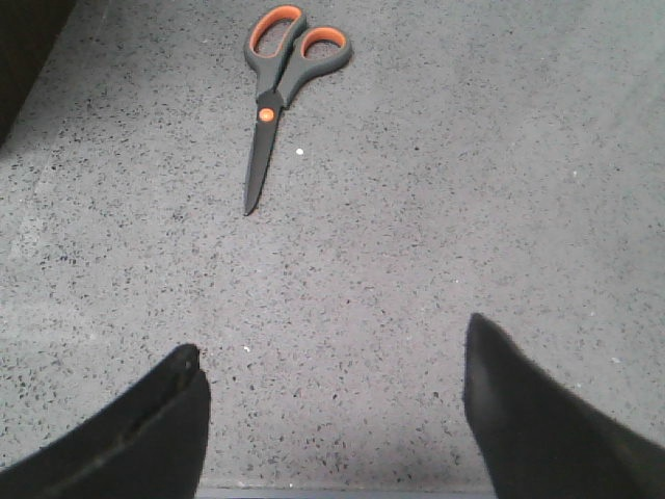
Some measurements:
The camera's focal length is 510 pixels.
Question: Estimate how far from the lens the point at x=155, y=17 is. Roughly is fine.
Answer: 398 mm

Question: What distance is there between the point at x=578, y=247 and the point at x=155, y=17? Roughly is fine.
Answer: 348 mm

Question: the depth at the point at x=531, y=79? Roughly is fine.
Answer: 411 mm

Question: Give me the range from the camera to the point at x=658, y=258. Roughly is fine.
Answer: 329 mm

Question: Tell me how far it is between the point at x=531, y=79 and the point at x=354, y=191. Roughly is fine.
Answer: 192 mm

Question: What's the depth of the point at x=294, y=411 in this frame? Roughly is fine.
Answer: 253 mm

Question: Less than 170 mm between the lens and the point at x=578, y=247?
Answer: no

